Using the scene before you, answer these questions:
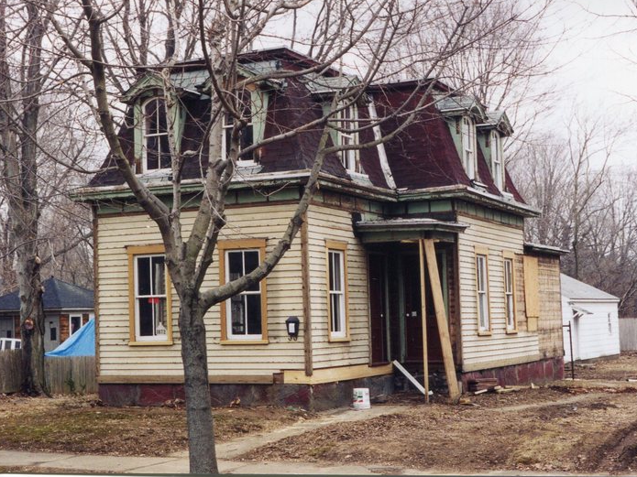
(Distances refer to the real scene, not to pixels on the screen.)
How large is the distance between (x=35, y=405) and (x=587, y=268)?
138ft

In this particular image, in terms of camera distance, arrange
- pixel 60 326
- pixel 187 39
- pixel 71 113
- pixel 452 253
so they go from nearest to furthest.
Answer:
1. pixel 71 113
2. pixel 187 39
3. pixel 452 253
4. pixel 60 326

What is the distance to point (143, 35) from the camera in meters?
14.2

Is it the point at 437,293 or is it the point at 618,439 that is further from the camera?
the point at 437,293

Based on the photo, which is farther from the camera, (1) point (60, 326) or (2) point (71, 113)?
(1) point (60, 326)

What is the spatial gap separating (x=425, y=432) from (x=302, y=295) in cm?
433

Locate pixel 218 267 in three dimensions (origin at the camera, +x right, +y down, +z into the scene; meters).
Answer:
(-1.94, 0.57, 19.71)

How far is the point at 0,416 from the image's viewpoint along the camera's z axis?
66.4 feet

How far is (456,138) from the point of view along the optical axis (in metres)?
23.1

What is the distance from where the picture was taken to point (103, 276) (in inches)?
826

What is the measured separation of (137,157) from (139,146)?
1.04 ft

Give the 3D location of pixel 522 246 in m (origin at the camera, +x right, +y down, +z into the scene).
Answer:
(5.36, 0.22, 26.53)

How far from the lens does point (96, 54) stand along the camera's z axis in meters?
10.8

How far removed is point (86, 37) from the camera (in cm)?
1366

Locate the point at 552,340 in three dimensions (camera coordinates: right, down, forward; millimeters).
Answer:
(6566, 2858, 28413)

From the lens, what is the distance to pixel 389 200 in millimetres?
21751

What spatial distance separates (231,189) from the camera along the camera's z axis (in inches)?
757

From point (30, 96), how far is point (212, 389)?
9.82 m

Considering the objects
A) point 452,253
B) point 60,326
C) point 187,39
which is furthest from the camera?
point 60,326

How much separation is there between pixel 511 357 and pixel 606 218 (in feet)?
108

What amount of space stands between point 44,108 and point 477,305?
1196cm

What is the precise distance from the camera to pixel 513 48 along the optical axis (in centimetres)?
1250

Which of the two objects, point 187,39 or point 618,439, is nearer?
point 618,439
